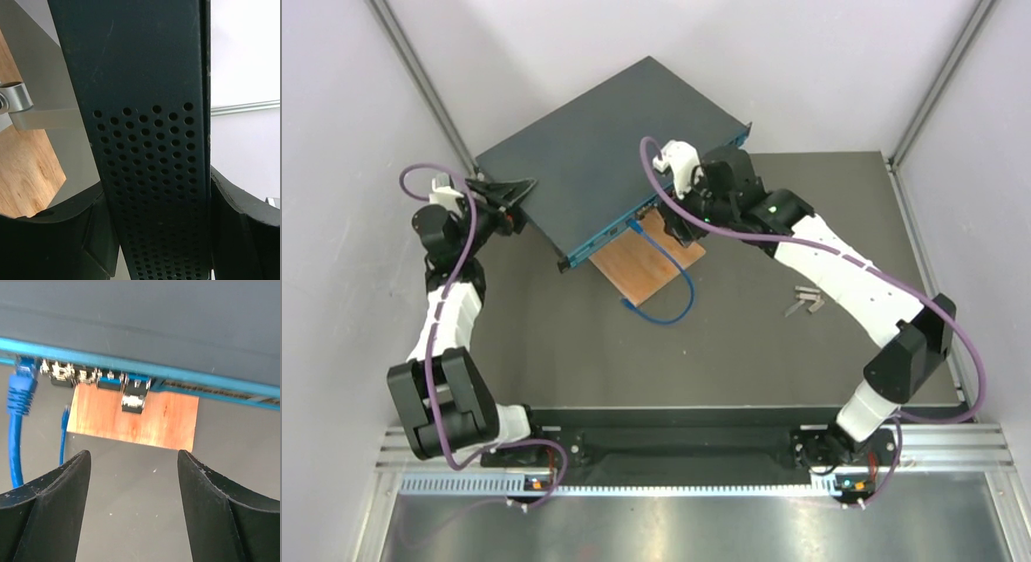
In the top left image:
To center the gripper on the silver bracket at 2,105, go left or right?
left
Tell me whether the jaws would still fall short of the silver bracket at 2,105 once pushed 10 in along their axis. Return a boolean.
false
